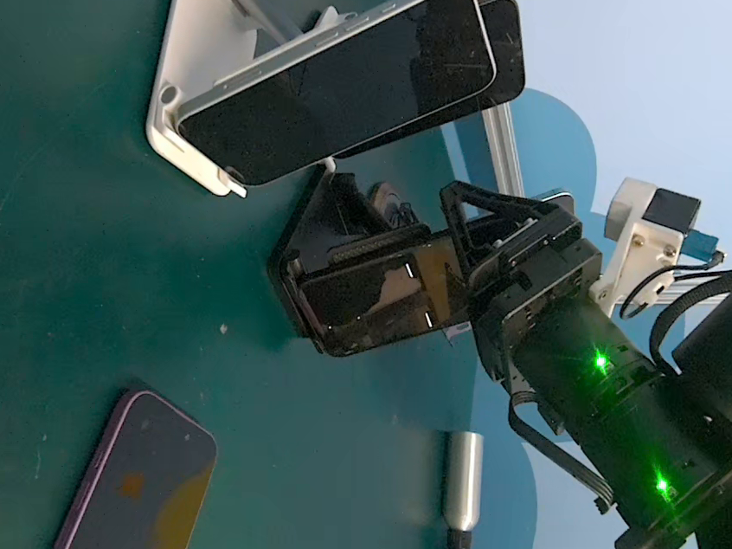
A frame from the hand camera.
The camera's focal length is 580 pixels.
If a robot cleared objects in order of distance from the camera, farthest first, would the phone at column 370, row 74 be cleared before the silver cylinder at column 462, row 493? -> no
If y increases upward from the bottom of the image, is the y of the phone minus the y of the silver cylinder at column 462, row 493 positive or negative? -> positive
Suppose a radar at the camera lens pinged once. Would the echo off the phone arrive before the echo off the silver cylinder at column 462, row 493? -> yes
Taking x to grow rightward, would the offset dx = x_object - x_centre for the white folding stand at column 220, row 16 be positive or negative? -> negative
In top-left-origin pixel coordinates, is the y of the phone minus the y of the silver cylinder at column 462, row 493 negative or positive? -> negative
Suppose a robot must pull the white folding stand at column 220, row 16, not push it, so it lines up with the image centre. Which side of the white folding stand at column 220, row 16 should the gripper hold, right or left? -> right
